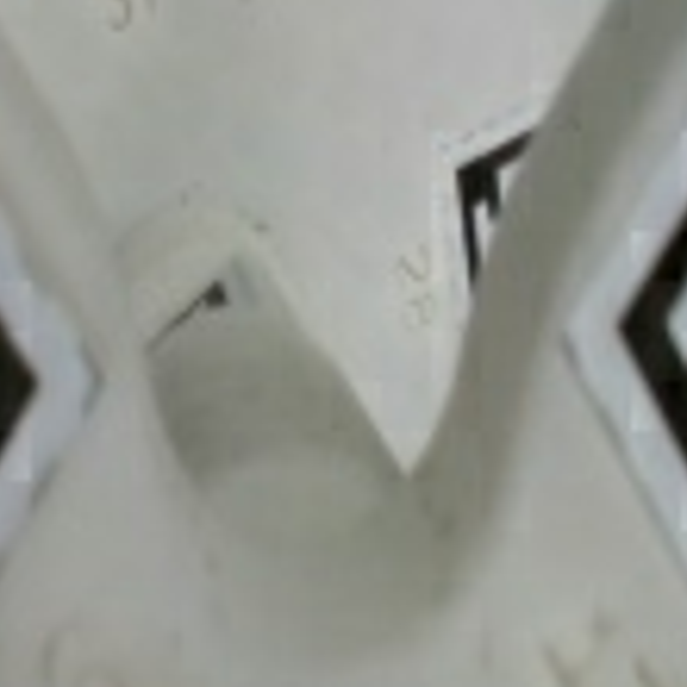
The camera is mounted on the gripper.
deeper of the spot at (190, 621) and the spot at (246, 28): the spot at (246, 28)
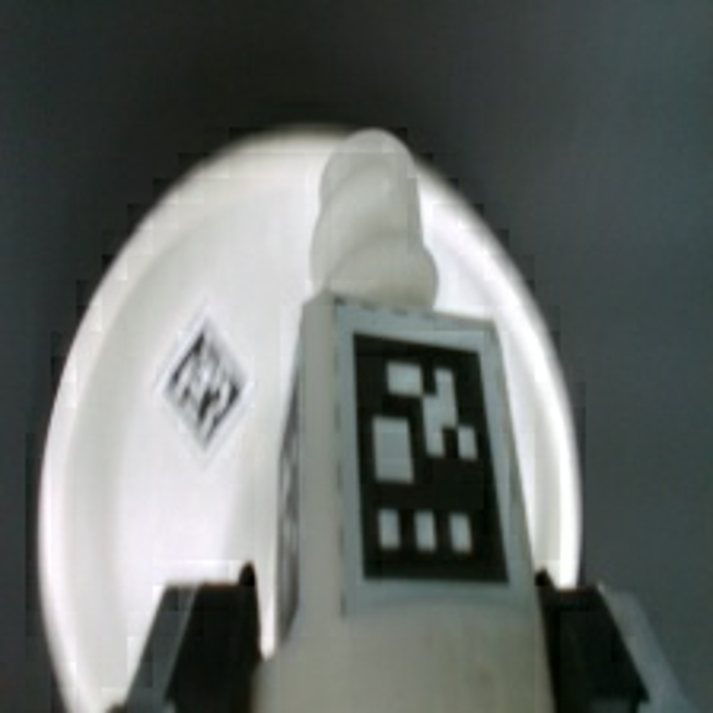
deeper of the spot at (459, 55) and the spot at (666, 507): the spot at (666, 507)
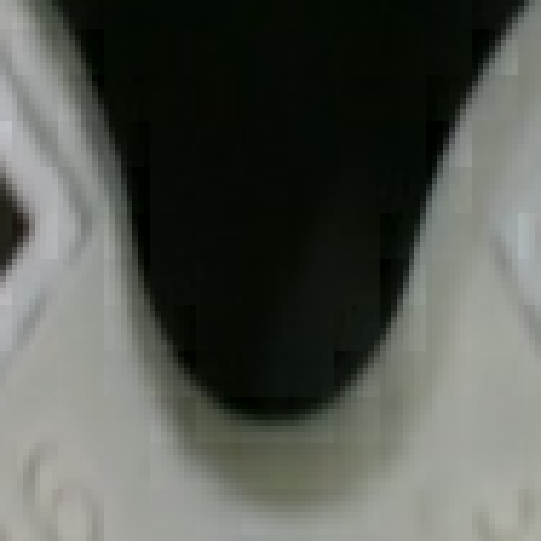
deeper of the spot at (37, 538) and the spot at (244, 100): the spot at (244, 100)
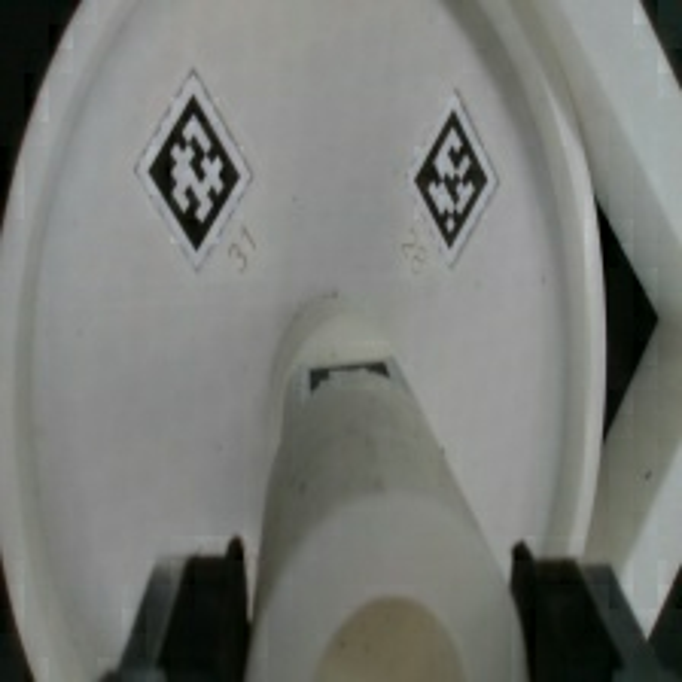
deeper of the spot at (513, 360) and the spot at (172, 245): the spot at (513, 360)
